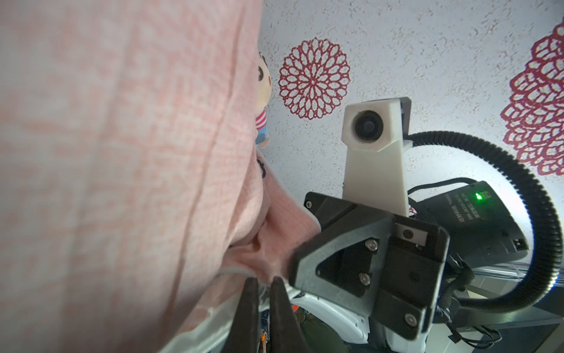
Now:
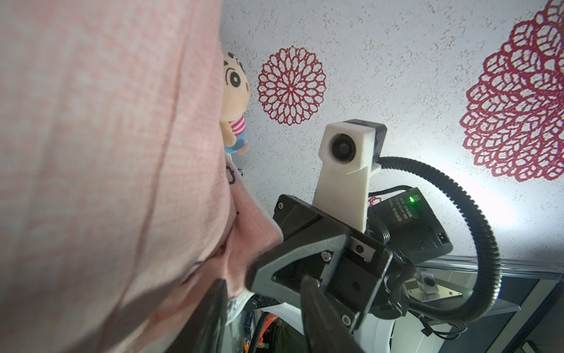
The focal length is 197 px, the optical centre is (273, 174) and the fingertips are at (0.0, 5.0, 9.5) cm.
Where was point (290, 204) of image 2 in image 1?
[318, 199]
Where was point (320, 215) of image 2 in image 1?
[355, 204]
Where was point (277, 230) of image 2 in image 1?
[313, 219]
